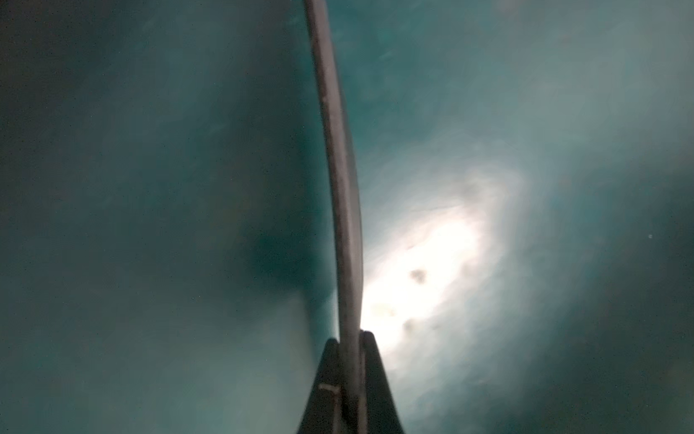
1. Give an estimate of the distance between the surface at column 405, row 415 and the surface at column 507, row 134. Roughly is fine.
about 13 cm
2. how far away is the surface at column 616, row 101 from the surface at column 631, row 229
Roughly is fine.
about 6 cm
3. Please report the distance between the lens and the surface at column 631, row 229. Roughly is fine.
about 13 cm
4. Q: distance between the surface at column 268, row 332 and the surface at column 554, row 274? Roughly is fine.
about 13 cm
5. How much farther into the scene does the surface at column 616, row 101 lie than the surface at column 110, row 233? Roughly is fine.
about 2 cm
6. Is the surface at column 554, row 274 less than 30 cm away from where the picture was taken? Yes or no?
yes
